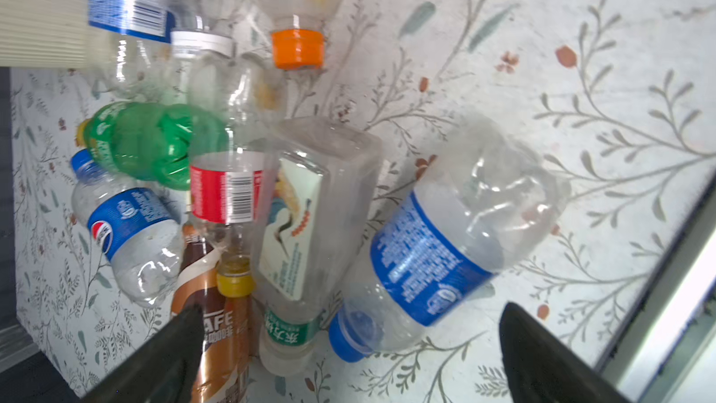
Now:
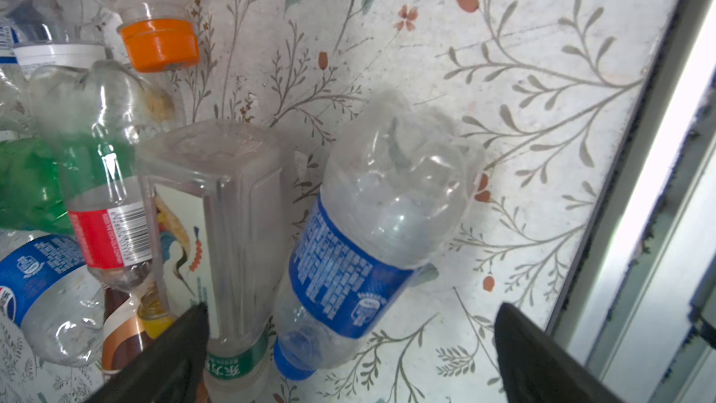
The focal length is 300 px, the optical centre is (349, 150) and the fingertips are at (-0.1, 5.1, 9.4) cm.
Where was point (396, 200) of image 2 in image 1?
[490, 210]
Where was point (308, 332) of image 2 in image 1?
[376, 314]
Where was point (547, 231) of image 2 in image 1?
[609, 273]
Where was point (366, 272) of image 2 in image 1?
[452, 265]
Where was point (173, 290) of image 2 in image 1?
[268, 251]
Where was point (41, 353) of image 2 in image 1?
[123, 286]
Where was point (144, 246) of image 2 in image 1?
[244, 209]
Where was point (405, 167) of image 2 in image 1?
[501, 185]
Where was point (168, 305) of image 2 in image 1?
[259, 263]
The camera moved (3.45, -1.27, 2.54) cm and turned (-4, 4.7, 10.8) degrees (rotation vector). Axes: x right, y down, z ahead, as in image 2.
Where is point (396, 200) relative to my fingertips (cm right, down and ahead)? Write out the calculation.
Match in image 1: (490, 210)
Lens distortion: small
Corrected for the turn = (490, 210) rotated by (4, -4.7, -10.8) degrees = (466, 163)
Shift in x = 466 - 396 = 70 px
Pixels from centre = 466 - 349 = 117 px
Depth = (focal length · move right - pixels from centre · move ahead) / shift = (300 · 3.45 - 117 · 2.54) / 70 = (1035 - 297.18) / 70 = 737.82 / 70 = 10.5 cm
Right of the camera ≈ 1.7 cm
Down from the camera ≈ 1.6 cm
From the fingertips = (right, down, depth) - fingertips = (1.7, 1.6, 10.5) - (-0.1, 5.1, 9.4) = (1.8, -3.5, 1.1) cm
If I closed now, would that point be between the fingertips? no
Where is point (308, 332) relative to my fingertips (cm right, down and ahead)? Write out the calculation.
Match in image 1: (376, 314)
Lens distortion: small
Corrected for the turn = (376, 314) rotated by (4, -4.7, -10.8) degrees = (378, 281)
Shift in x = 378 - 308 = 70 px
Pixels from centre = 378 - 349 = 29 px
Depth = (focal length · move right - pixels from centre · move ahead) / shift = (300 · 3.45 - 29 · 2.54) / 70 = (1035 - 73.66) / 70 = 961.34 / 70 = 13.7 cm
Right of the camera ≈ -1.9 cm
Down from the camera ≈ 7.7 cm
From the fingertips = (right, down, depth) - fingertips = (-1.9, 7.7, 13.7) - (-0.1, 5.1, 9.4) = (-1.8, 2.6, 4.3) cm
If I closed now, would that point be between the fingertips? no
